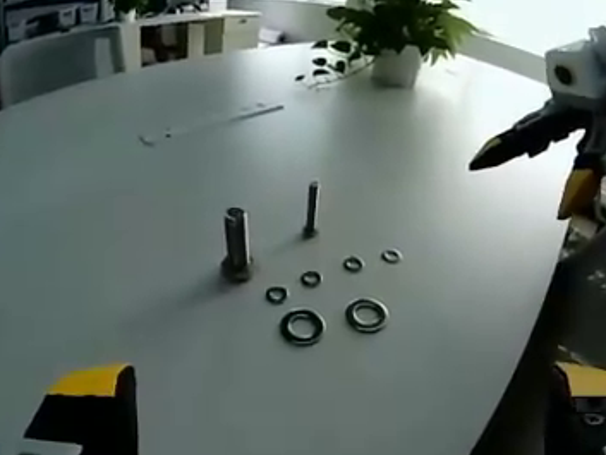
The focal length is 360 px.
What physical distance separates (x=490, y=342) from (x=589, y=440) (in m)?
0.253

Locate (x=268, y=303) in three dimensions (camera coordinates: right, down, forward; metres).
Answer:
(-0.030, 0.065, 0.309)

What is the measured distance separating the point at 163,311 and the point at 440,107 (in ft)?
2.692

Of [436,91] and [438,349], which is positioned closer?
[438,349]

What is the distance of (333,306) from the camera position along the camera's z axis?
1.023ft

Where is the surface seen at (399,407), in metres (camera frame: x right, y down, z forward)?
(0.067, 0.131, 0.234)

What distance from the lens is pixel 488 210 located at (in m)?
0.459

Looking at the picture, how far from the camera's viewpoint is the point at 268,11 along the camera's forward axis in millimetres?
3606

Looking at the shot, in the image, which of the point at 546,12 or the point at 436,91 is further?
the point at 546,12

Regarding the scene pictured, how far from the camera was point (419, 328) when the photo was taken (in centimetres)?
29.4

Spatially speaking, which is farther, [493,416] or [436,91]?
[436,91]

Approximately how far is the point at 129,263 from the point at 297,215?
0.637 ft

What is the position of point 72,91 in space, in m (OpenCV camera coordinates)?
(-0.654, -0.369, 0.821)

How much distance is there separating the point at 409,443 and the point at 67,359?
26.7cm

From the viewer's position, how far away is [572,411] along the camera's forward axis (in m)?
0.065

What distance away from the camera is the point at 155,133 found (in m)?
0.590

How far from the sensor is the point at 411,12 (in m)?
0.814

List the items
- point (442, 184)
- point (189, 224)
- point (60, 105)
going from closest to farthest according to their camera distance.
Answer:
1. point (189, 224)
2. point (442, 184)
3. point (60, 105)

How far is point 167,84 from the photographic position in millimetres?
845

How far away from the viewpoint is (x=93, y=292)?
29.7 centimetres

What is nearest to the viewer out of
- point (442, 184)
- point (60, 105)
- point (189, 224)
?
point (189, 224)

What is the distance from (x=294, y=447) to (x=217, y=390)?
0.068m

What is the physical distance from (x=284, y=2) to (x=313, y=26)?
0.518 m
